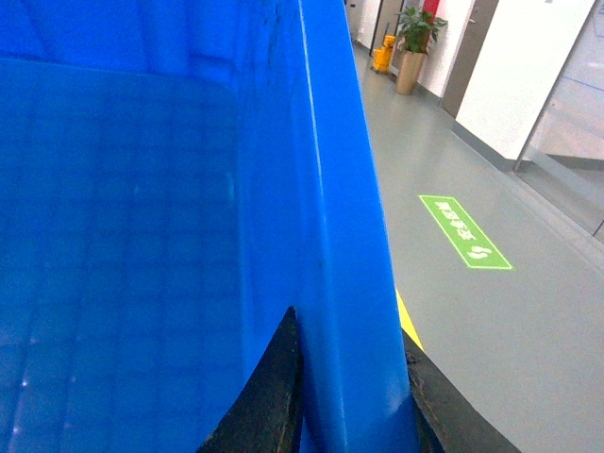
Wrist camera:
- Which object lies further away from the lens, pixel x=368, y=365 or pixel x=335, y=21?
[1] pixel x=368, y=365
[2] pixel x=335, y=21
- 2
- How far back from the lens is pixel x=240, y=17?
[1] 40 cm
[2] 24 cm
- 2
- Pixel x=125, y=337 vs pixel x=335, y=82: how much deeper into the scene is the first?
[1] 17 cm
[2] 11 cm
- 2
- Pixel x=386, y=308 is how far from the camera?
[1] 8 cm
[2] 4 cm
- 1
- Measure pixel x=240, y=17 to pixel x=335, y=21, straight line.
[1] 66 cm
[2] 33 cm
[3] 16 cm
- 3
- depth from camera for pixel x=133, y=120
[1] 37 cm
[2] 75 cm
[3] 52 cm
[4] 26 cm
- 4
